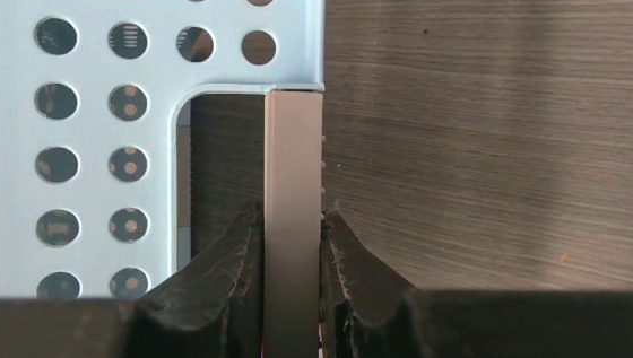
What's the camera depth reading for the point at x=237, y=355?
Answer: 7.2 cm
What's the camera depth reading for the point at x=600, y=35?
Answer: 24.0 cm
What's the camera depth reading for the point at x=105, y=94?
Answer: 13.7 cm
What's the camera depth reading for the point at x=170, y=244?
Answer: 14.2 cm
